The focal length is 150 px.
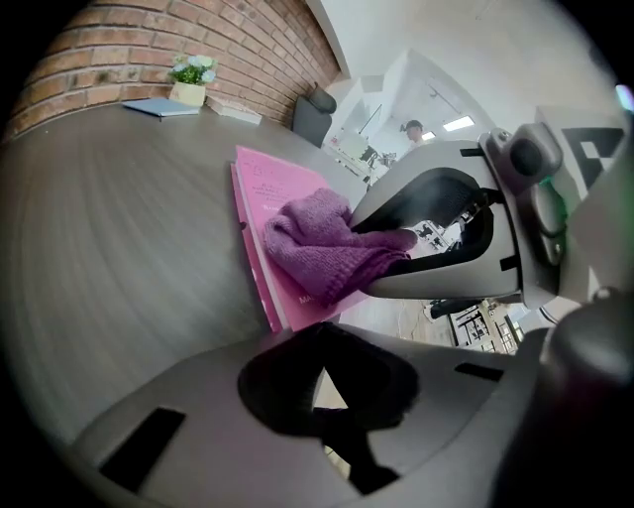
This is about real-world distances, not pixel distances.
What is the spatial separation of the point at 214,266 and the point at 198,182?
113 millimetres

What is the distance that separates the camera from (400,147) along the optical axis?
9.017ft

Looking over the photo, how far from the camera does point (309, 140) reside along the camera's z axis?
3.585ft

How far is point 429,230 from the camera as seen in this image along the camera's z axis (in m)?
3.642

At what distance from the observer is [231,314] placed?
8.3cm

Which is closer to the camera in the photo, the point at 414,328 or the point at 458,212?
the point at 458,212

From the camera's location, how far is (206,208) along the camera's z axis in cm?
12.0

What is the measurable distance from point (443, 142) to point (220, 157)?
279 millimetres

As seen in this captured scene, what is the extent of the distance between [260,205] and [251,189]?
0.024 m

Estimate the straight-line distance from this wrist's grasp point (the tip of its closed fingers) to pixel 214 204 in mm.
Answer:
151

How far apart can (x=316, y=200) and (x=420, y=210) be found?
0.086 m

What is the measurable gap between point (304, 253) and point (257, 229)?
1.53 inches

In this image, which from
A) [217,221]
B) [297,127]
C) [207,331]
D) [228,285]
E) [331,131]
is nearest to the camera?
[207,331]

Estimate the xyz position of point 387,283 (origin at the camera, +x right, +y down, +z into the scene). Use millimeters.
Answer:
(47, 23, 98)

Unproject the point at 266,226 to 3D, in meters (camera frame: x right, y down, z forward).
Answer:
(-0.038, -0.017, 0.103)

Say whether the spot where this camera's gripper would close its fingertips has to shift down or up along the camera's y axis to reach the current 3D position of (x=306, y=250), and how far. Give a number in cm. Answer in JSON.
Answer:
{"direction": "up", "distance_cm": 5.3}

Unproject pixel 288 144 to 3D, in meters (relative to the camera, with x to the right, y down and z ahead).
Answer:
(-0.109, -0.367, 0.453)

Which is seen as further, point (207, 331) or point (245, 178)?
point (245, 178)

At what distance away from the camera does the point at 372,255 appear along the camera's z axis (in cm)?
9.4

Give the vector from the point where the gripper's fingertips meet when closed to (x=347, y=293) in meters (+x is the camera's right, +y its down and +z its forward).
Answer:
(0.009, -0.026, -0.018)

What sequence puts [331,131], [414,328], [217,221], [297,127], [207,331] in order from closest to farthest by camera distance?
[207,331] → [217,221] → [297,127] → [331,131] → [414,328]

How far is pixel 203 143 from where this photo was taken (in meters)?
0.186

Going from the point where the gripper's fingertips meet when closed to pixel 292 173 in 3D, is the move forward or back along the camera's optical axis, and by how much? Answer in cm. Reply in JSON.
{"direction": "forward", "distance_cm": 9.1}

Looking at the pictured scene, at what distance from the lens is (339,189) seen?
383mm

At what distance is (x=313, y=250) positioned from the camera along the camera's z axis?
0.089 metres

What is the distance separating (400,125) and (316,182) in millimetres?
4010
